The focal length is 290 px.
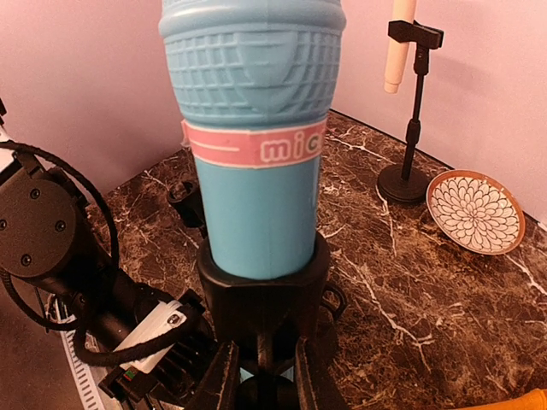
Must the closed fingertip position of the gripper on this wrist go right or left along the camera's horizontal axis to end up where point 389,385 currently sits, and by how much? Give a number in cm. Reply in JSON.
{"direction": "right", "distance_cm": 15.9}

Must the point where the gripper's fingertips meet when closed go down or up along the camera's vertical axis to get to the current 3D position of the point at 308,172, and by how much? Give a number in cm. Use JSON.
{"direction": "up", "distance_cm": 6.0}

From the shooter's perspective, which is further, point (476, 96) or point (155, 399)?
point (476, 96)

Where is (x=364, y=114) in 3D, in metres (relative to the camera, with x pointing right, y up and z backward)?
(0.265, 0.246, -0.730)

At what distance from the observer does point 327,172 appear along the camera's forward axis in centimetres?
61.0

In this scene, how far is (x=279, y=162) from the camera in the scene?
0.214 ft

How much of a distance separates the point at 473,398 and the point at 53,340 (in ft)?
2.239

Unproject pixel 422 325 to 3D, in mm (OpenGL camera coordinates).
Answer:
(224, -170, -353)

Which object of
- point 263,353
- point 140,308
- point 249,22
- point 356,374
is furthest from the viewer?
point 356,374

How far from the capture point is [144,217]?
601mm

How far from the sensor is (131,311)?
18.3 cm

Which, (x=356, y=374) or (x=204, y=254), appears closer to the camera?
(x=204, y=254)

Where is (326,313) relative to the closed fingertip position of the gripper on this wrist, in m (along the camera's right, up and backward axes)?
(0.086, -0.103, -0.300)

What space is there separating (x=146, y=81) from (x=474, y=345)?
0.858 meters

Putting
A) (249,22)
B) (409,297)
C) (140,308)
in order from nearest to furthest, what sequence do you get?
(249,22)
(140,308)
(409,297)

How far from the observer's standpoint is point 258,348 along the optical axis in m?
0.086

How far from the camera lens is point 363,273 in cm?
43.2

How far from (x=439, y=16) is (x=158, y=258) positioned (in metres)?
0.712

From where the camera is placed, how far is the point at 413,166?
582 millimetres

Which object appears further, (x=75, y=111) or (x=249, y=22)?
(x=75, y=111)

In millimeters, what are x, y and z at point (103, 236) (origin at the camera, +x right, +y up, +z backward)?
(-358, -68, -579)

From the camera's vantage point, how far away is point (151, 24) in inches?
22.74

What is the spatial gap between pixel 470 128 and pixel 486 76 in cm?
12.2

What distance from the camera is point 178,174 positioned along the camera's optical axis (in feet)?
2.253

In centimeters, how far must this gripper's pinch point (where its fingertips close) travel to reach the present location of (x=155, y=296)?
13.8

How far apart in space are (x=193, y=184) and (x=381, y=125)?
56.4cm

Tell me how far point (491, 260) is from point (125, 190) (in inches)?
31.72
